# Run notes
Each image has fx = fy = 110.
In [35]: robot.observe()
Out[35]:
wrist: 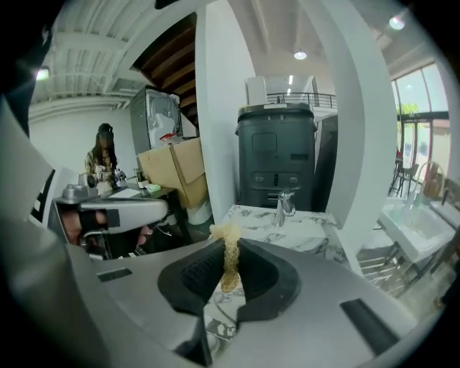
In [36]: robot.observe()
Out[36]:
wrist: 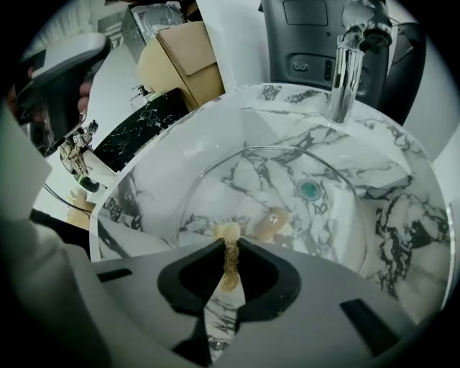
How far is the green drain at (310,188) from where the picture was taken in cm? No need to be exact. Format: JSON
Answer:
{"answer_cm": 21}
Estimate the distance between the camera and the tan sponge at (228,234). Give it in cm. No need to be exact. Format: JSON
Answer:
{"answer_cm": 10}
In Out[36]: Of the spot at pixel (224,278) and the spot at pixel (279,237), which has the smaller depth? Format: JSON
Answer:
{"answer": "spot at pixel (224,278)"}
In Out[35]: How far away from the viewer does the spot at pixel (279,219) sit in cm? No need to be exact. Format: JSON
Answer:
{"answer_cm": 38}
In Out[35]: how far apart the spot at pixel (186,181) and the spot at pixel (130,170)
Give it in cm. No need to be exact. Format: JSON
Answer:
{"answer_cm": 277}
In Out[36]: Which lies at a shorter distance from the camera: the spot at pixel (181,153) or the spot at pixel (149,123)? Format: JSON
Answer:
{"answer": "spot at pixel (181,153)"}
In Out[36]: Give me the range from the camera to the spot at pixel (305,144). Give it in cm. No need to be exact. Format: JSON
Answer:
{"answer_cm": 19}
